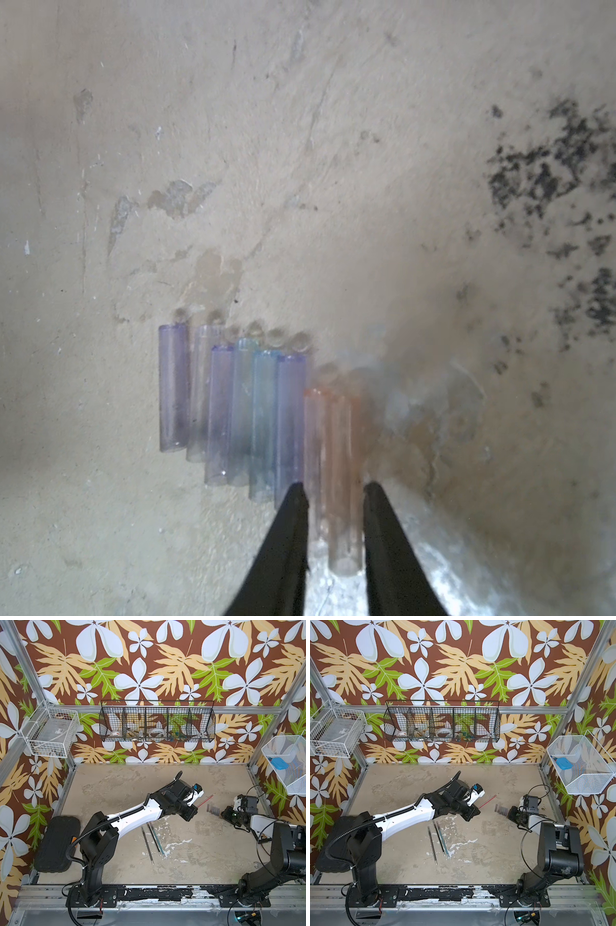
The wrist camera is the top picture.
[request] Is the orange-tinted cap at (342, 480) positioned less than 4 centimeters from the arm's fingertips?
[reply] Yes
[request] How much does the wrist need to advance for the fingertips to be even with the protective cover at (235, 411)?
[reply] It's 3.6 centimeters.
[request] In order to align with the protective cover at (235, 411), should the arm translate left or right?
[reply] Should be left.
